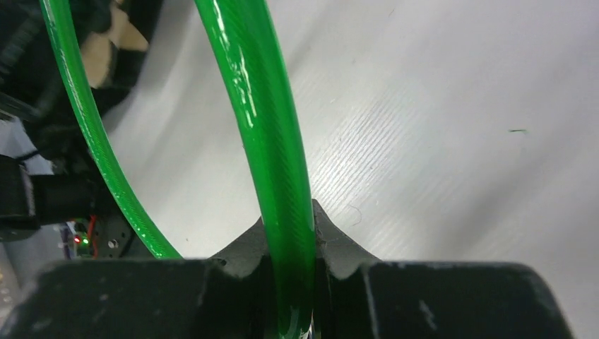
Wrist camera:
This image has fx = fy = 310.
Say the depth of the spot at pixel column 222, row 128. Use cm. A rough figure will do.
Around 31 cm.
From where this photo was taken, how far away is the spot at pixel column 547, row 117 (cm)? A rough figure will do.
Around 19 cm.
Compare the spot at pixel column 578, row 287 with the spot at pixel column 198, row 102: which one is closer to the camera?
The spot at pixel column 578, row 287.
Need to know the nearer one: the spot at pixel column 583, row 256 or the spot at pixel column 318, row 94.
The spot at pixel column 583, row 256.
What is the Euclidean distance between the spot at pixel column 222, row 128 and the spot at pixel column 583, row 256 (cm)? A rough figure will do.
Around 29 cm.
